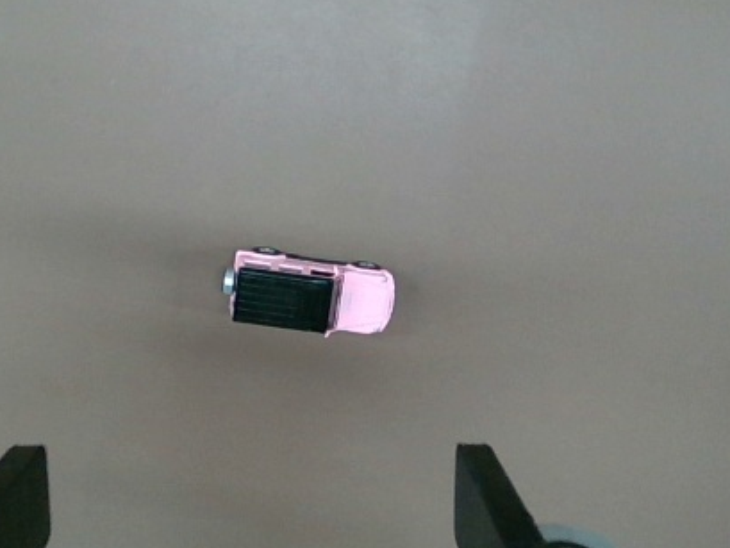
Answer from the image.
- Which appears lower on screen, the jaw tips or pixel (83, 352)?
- the jaw tips
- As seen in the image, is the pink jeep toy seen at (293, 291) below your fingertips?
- no
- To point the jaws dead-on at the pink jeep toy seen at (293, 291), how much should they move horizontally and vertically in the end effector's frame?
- right 8 millimetres / down 37 millimetres
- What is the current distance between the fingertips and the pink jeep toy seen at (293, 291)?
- approx 342 millimetres
